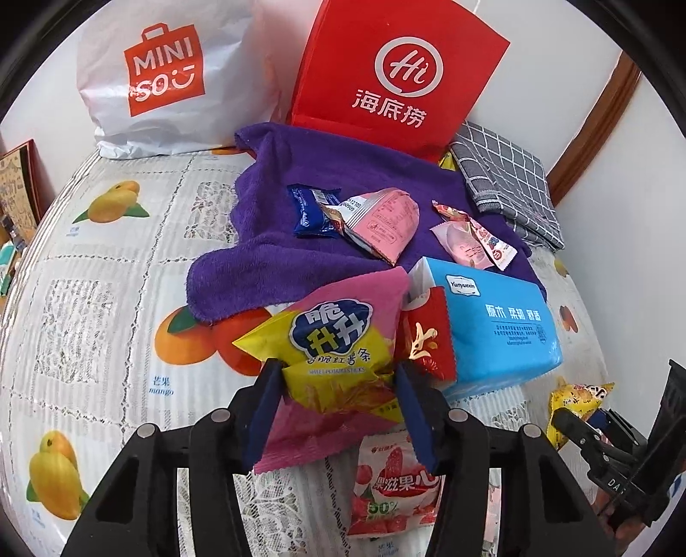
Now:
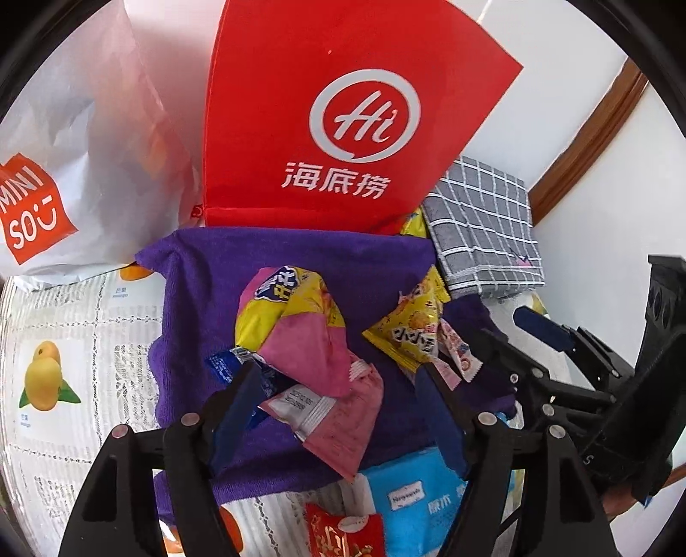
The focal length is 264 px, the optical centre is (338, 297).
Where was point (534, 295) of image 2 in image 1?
[555, 256]
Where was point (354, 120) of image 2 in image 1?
[402, 66]
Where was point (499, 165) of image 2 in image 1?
[517, 142]
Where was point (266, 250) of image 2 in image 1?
[335, 148]
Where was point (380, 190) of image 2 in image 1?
[419, 120]
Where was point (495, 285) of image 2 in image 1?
[515, 211]
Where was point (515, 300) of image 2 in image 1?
[538, 250]
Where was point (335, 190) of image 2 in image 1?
[388, 115]
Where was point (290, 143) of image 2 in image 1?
[361, 76]
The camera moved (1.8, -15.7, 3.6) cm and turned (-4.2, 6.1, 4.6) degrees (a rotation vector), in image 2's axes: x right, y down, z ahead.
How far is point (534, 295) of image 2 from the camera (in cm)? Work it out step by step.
Match in image 1: (555, 256)
Lens distortion: too large to triangulate
Estimated depth ≈ 43.4 cm
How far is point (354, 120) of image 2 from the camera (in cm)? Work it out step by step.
Match in image 1: (402, 66)
Lens distortion: too large to triangulate
Estimated depth ≈ 15.8 cm
